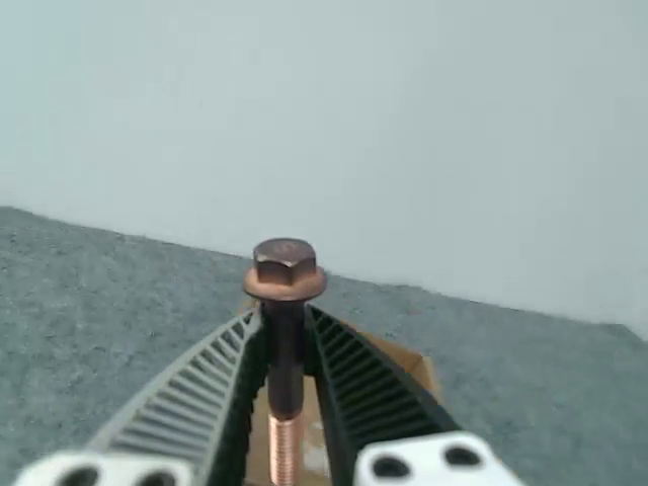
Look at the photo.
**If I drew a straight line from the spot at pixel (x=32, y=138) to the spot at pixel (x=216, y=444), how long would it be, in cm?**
roughly 44.2 centimetres

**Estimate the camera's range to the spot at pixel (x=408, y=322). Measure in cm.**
About 49.6 centimetres.

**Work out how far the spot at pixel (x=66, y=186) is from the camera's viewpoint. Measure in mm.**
Roughly 448 millimetres from the viewpoint.

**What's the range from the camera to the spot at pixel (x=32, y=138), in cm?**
42.0 centimetres, roughly.

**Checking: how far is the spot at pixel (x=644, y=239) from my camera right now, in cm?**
It's roughly 62.9 centimetres from the lens.

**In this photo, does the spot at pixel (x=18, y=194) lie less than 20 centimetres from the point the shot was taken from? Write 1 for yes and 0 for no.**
0

